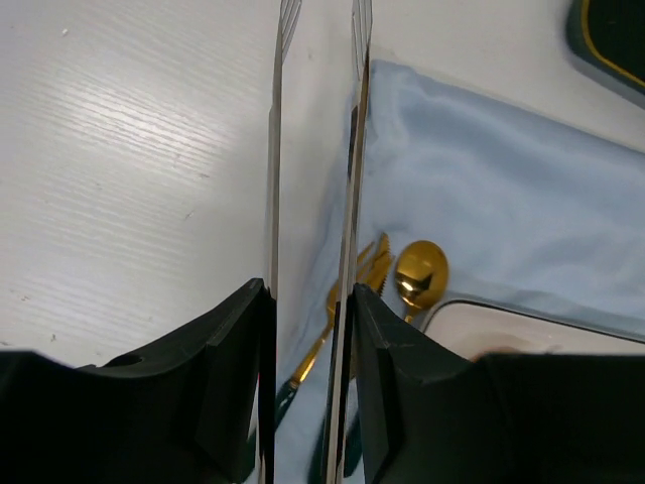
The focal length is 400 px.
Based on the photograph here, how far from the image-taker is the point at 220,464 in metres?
0.088

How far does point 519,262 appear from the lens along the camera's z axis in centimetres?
28.8

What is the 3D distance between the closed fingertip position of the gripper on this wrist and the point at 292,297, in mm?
112

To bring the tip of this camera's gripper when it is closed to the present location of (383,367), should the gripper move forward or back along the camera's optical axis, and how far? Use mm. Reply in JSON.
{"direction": "back", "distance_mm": 77}

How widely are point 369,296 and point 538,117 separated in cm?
21.8

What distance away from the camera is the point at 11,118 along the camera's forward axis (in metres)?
0.211

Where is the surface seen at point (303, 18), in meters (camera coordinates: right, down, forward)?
(-0.011, -0.133, 0.230)

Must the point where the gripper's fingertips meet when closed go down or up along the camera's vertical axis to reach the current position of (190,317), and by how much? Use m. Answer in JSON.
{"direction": "down", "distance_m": 0.029}

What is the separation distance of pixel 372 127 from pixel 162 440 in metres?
0.205

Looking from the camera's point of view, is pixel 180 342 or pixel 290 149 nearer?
pixel 180 342

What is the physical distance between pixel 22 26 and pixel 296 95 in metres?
0.146

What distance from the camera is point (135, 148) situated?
22.6cm

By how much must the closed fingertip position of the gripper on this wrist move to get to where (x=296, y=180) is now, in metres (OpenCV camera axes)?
(-0.010, -0.057, 0.098)

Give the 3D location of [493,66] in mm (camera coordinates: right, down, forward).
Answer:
(112, -118, 258)

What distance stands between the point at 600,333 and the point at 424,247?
6.01 inches

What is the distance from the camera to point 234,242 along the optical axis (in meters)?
0.248

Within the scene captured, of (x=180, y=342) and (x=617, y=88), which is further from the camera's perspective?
(x=617, y=88)

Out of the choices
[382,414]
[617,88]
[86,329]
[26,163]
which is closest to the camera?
[382,414]

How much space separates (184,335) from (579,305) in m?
0.317

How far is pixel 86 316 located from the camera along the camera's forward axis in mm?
238

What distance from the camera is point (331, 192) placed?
25.0cm

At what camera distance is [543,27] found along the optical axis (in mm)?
260

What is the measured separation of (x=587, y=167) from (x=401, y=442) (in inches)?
11.56

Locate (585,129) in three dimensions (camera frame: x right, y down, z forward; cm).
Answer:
(18.9, -8.3, 28.1)

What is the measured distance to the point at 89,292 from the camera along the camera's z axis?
0.236 metres

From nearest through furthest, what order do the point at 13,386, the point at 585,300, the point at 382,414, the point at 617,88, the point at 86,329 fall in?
the point at 13,386, the point at 382,414, the point at 86,329, the point at 617,88, the point at 585,300

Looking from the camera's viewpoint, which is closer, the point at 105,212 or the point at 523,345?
the point at 105,212
